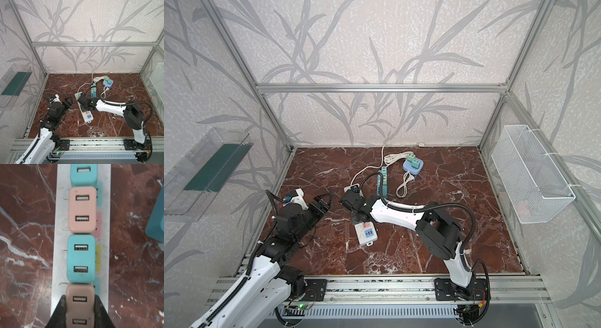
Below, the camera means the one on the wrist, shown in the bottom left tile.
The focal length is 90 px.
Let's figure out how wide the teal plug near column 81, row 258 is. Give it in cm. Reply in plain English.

The real-world width of the teal plug near column 81, row 258 is close to 2.5 cm.

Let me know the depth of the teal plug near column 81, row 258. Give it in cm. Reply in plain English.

The camera is separated from the teal plug near column 81, row 258 by 8.1 cm.

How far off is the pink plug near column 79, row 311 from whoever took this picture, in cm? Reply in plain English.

The range from the camera to the pink plug near column 79, row 311 is 7.7 cm.

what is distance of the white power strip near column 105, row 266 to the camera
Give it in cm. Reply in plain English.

The camera is separated from the white power strip near column 105, row 266 by 12.4 cm.

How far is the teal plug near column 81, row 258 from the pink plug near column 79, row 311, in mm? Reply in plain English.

In the real scene, the teal plug near column 81, row 258 and the pink plug near column 79, row 311 are separated by 41 mm, point to point.

